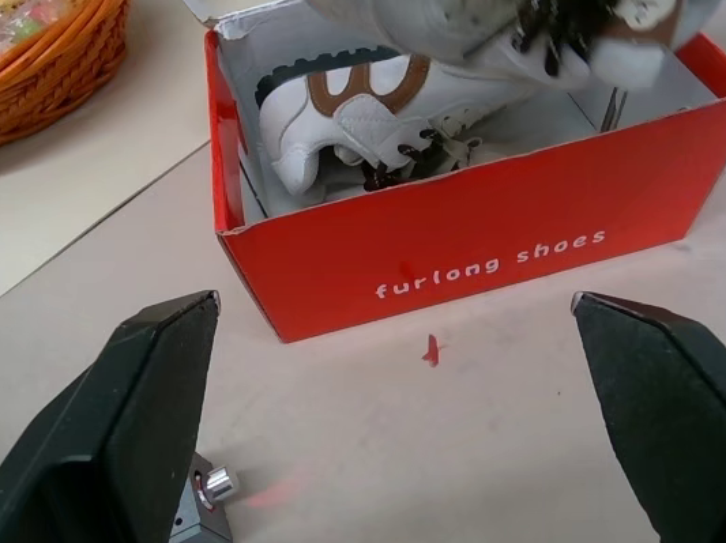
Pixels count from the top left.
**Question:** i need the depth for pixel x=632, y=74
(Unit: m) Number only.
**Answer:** 0.153

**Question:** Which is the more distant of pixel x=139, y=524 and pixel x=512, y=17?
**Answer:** pixel x=512, y=17

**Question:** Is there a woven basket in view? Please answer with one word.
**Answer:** Yes

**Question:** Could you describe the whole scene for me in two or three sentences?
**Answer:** A red box with white lettering sits open on a pale surface, holding a white shoe with brown trim, while another white shoe shows above it. Part of an orange woven basket is at the upper left. Two dark gripper fingers reach in from the lower left and right, and a small metallic device is near the left one.

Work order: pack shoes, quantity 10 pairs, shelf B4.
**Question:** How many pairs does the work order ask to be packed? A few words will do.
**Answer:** 10 pairs

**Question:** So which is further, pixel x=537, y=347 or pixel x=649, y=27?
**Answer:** pixel x=537, y=347

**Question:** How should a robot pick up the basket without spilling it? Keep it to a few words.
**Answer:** Grip the rim, keep it level

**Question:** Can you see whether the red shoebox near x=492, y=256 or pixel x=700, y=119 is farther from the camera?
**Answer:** red shoebox near x=492, y=256

